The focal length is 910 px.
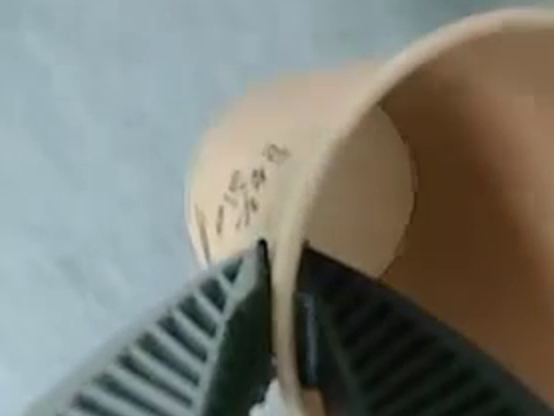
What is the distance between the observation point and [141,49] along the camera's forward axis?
1.097 feet

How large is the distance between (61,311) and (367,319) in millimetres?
266

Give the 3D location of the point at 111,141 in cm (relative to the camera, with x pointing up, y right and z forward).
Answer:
(2.5, -6.2, 34.4)

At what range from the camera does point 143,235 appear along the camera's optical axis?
0.34m

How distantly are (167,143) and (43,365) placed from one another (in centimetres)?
10.1

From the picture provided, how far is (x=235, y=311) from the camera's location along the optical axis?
0.365 feet

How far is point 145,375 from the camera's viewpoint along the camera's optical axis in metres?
0.10

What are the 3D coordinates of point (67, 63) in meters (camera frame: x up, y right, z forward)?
(0.055, -0.079, 0.345)

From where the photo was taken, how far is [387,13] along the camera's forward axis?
0.974 ft

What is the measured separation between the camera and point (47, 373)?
366 millimetres

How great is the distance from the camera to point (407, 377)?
10.2cm

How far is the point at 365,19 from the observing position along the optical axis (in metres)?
0.30

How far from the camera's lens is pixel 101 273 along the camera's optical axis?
1.156 feet

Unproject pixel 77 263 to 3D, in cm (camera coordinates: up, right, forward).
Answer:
(-2.0, -7.5, 35.6)
